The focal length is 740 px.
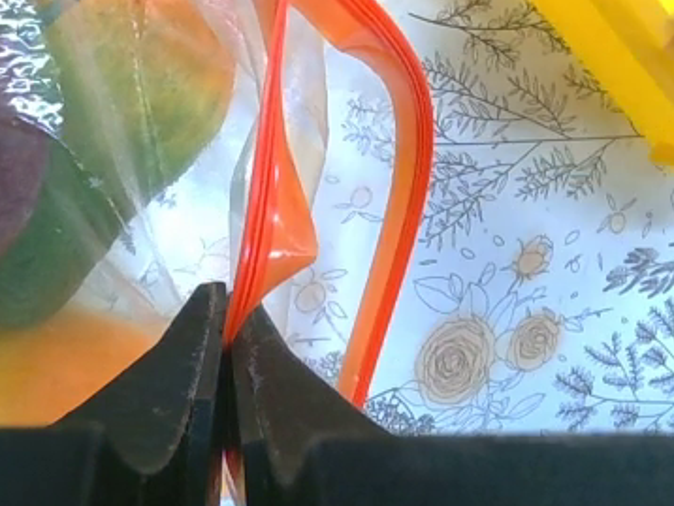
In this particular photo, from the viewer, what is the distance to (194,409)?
85 mm

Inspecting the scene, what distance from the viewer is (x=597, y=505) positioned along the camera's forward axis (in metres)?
0.034

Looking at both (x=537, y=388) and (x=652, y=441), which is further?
(x=537, y=388)

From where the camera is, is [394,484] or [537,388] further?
[537,388]

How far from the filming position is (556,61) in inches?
12.07

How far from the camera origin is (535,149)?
0.313 metres

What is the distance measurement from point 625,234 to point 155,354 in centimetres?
29.2

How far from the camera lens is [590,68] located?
30.9 centimetres

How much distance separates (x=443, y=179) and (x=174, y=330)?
196 millimetres

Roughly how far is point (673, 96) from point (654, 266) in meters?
0.120

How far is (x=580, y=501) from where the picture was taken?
3.4 cm

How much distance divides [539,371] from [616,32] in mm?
158

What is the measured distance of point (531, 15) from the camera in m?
0.295

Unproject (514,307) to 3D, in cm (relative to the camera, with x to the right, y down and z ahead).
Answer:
(7.5, 2.3, 33.0)

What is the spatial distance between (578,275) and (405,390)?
0.313 feet

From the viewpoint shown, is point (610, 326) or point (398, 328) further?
point (610, 326)

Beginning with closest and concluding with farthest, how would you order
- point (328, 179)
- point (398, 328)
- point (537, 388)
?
point (328, 179) < point (398, 328) < point (537, 388)

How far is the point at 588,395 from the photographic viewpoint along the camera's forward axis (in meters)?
0.366

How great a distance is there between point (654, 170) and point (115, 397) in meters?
0.315

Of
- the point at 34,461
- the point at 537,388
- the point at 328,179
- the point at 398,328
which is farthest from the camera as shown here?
the point at 537,388

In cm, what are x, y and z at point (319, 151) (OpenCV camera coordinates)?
(-0.7, -3.6, 26.2)

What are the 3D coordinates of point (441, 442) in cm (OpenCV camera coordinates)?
(0.5, 0.9, 3.5)

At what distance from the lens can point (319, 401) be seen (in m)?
0.089
